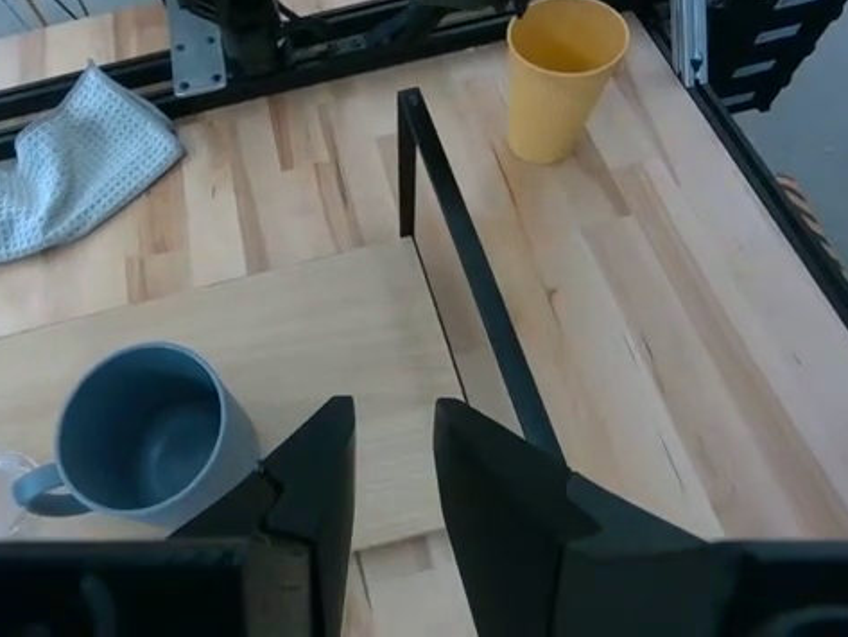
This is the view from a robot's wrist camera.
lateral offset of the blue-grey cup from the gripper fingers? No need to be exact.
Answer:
13 centimeters to the left
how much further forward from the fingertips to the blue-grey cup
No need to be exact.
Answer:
21 centimeters
